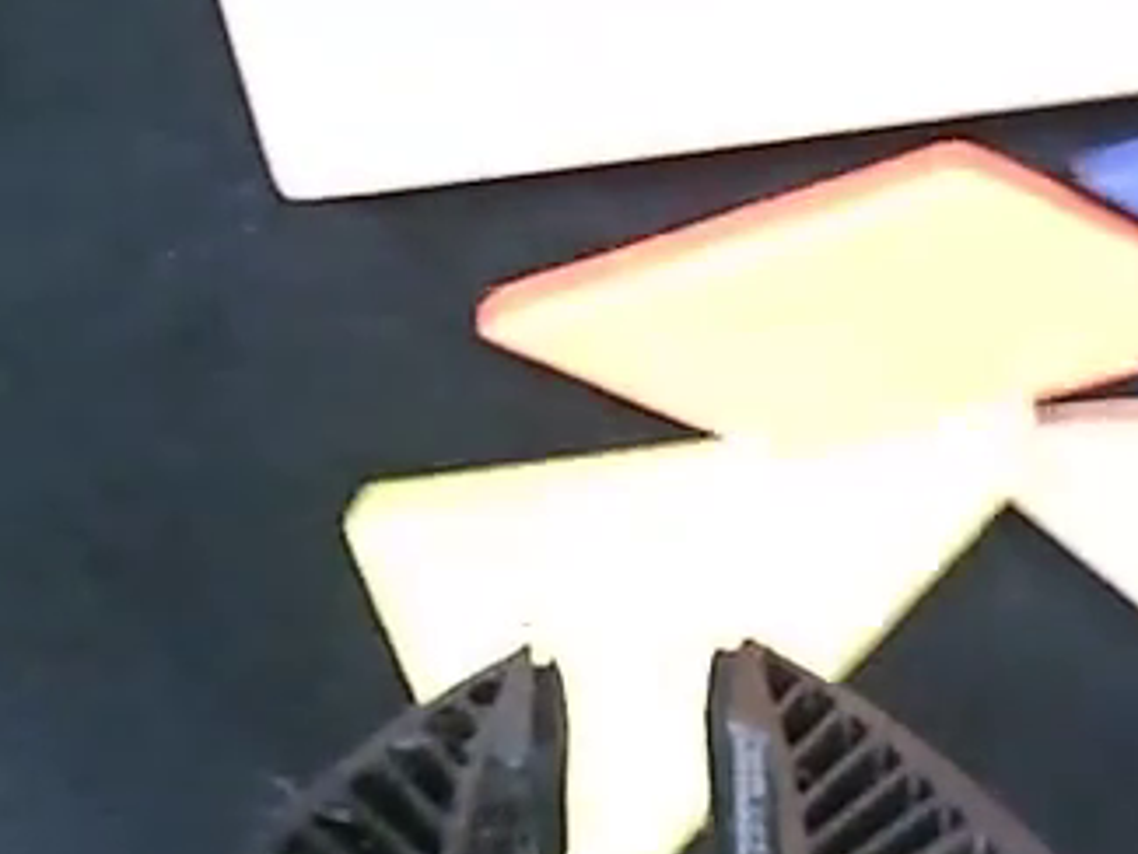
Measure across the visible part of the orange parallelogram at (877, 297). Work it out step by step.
Real span ≈ 2.7 cm
Edges: (847, 174), (910, 425)
Span in the image = √((910 − 847)² + (425 − 174)²) = 259 px
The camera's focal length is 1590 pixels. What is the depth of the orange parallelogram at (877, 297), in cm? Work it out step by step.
Depth = focal length × real span ÷ span in the image = 1590 × 2.7 ÷ 259 = 16.6 cm
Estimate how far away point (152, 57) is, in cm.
15.2
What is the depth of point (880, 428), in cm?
16.4
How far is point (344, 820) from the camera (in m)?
0.107
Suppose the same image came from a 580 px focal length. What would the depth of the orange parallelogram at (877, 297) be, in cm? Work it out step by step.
Depth = focal length × real span ÷ span in the image = 580 × 2.7 ÷ 259 = 6.0 cm
